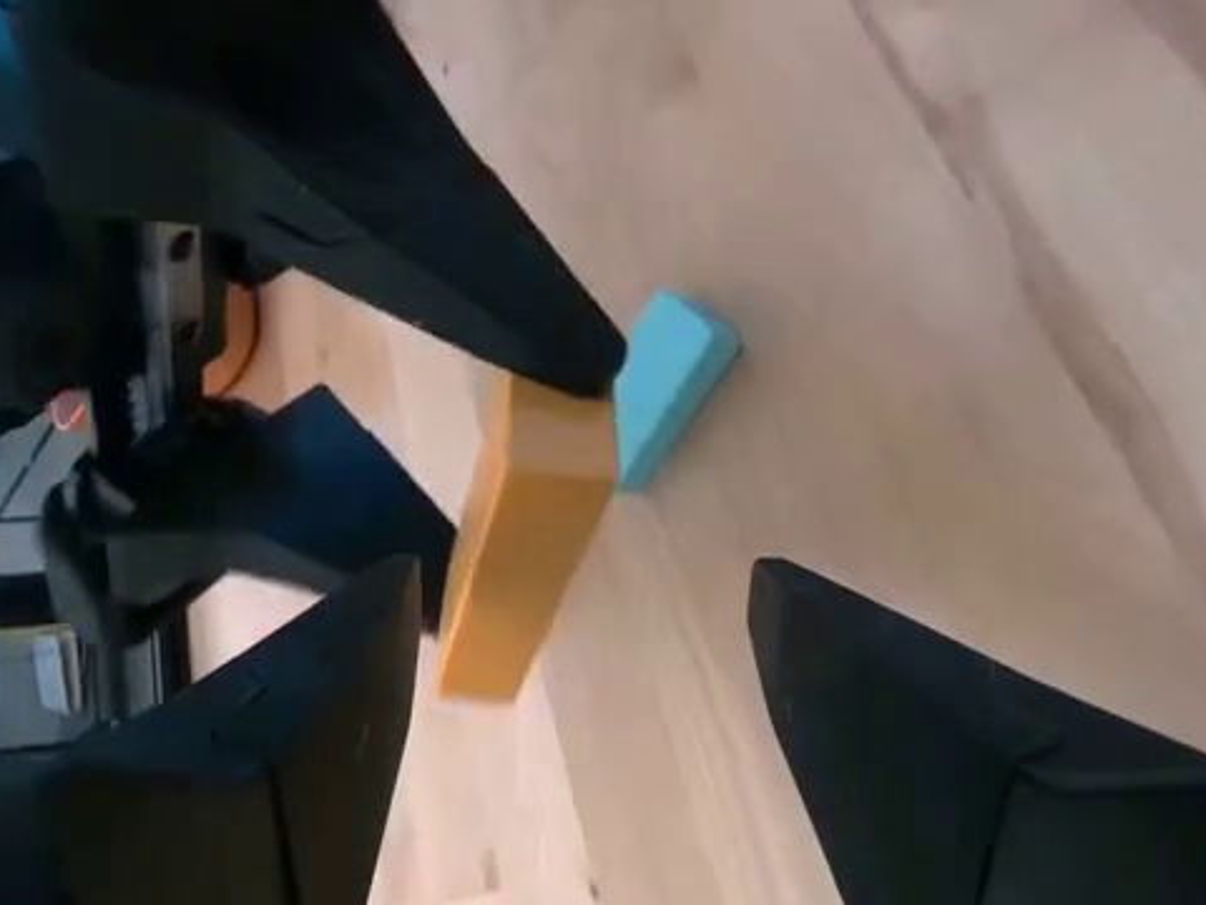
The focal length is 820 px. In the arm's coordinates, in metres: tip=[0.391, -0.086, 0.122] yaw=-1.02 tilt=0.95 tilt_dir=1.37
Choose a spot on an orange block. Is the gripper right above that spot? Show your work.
Orange block: at (548, 456)
Where the gripper would land: (939, 626)
Error right in the image ≈ 0.005 m (measured parallel to the ground, though from here the point appears left of the landing spot)
Error up in the image ≈ 0.017 m
Image right, in the arm's axes = (cos(yaw), sin(yaw)) = (cos(-1.02), sin(-1.02)) = (0.523, -0.852)
Image up, in the arm's axes = (-sin(yaw), cos(yaw)) = (0.852, 0.523)
Move = error right × image right + error up × image up = 0.005 × (0.523, -0.852) + 0.017 × (0.852, 0.523) = (0.017, 0.005) m
Goal = tip + move = (0.391, -0.086) + (0.017, 0.005) = (0.408, -0.081) m
Distance to move = √(0.017² + 0.005²) = 0.018 m
Lined up (within 0.02 m)? 0.018 < 0.02, so yes
